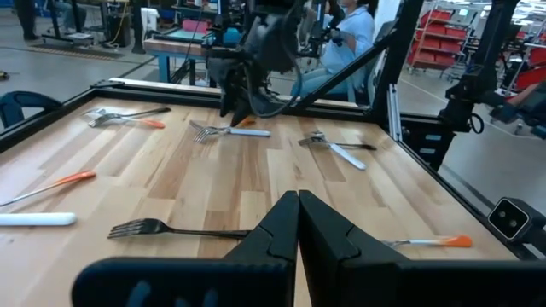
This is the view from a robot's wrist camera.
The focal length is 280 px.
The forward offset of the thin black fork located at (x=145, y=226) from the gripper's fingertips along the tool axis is 6.7 in.
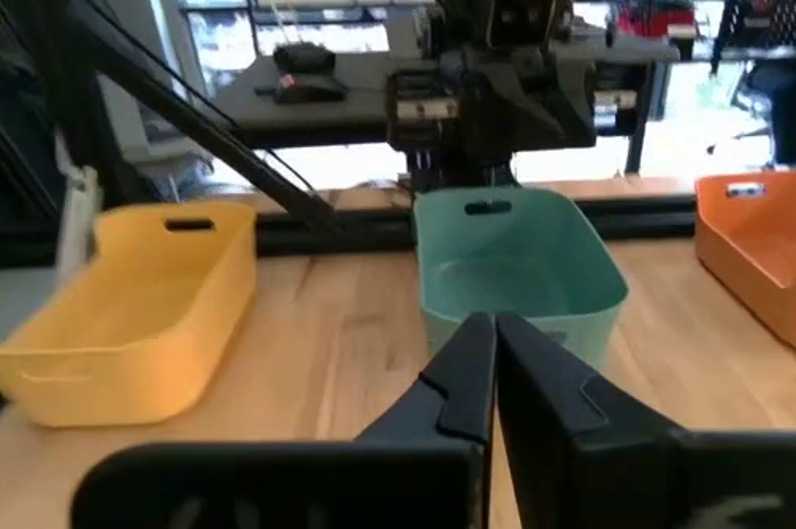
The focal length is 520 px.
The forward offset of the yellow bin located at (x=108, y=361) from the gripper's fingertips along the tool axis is 6.6 in.
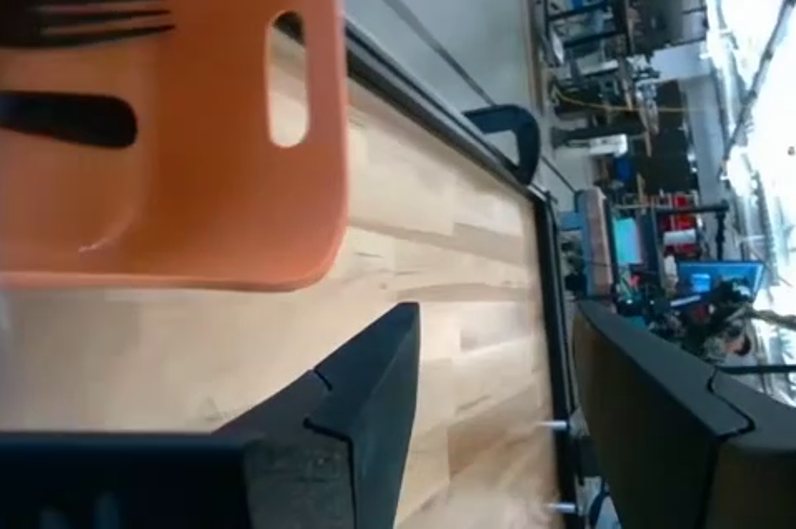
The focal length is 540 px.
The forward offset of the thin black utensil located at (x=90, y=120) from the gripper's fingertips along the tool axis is 3.1 in.
